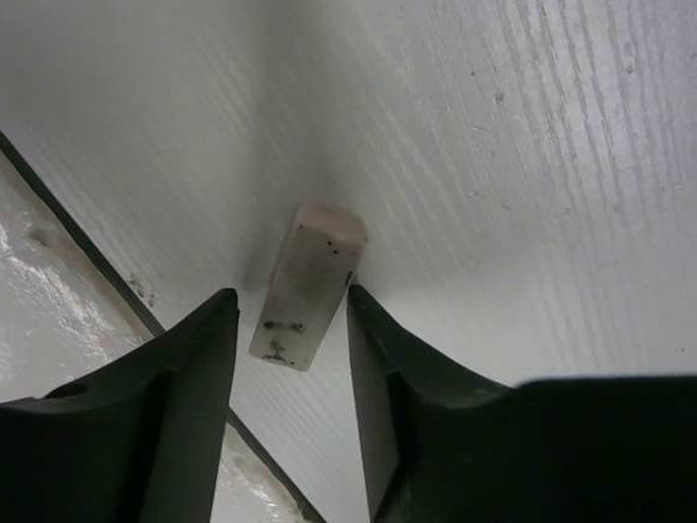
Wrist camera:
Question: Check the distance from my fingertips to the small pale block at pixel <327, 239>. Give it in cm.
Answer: 2.9

